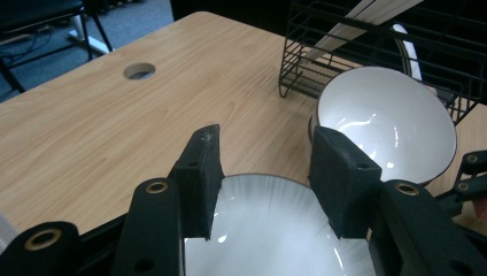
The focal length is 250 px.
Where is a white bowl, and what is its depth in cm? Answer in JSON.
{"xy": [379, 106], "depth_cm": 22.4}
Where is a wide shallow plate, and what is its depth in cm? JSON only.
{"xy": [275, 239], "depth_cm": 21.5}
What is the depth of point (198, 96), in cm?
35.9
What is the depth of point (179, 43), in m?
0.460
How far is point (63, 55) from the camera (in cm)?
152.2
